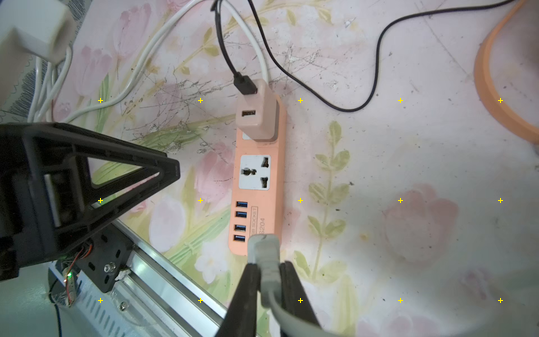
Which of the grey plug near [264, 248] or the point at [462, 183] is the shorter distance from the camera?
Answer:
the grey plug near [264, 248]
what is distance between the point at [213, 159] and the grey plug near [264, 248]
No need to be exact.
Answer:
about 17 centimeters
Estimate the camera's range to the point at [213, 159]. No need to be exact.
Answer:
about 25 centimeters
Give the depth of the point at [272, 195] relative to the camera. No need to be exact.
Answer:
about 19 centimeters
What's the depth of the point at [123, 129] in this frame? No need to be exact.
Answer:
about 31 centimeters
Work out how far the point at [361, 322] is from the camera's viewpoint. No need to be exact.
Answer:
about 18 centimeters
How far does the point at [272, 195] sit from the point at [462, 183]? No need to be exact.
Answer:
about 17 centimeters
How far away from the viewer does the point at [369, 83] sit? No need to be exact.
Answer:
about 21 centimeters
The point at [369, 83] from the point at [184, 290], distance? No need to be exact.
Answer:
about 31 centimeters
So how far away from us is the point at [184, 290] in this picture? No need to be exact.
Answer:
about 23 centimeters
